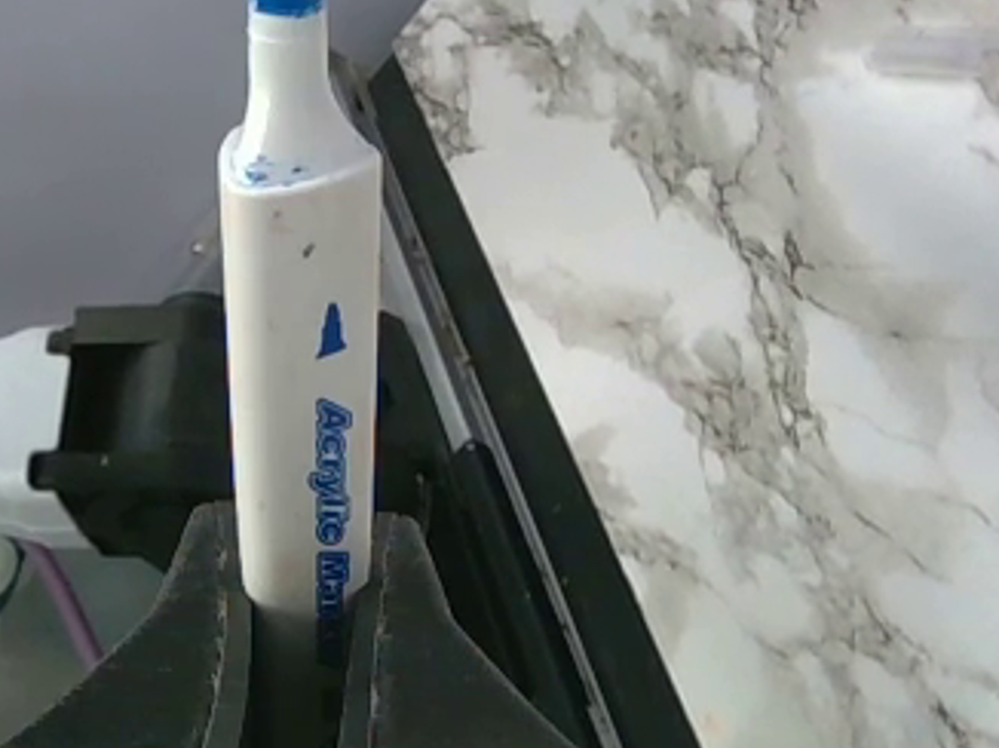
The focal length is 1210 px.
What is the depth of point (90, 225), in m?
0.703
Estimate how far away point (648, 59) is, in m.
0.455
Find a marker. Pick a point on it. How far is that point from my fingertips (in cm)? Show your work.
Where the fingertips would meet: at (323, 543), depth ≈ 14.9 cm
Marker: at (298, 170), depth ≈ 8.5 cm
Forward = object depth - fingertip depth = 8.5 - 14.9 = -6.4 cm
Right of the fingertips ≈ 0.1 cm
Down from the fingertips ≈ -3.5 cm
Distance = √(forward² + right² + down²) = √((-6.4)² + 0.1² + (-3.5)²) = 7.3 cm
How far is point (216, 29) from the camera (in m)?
0.630
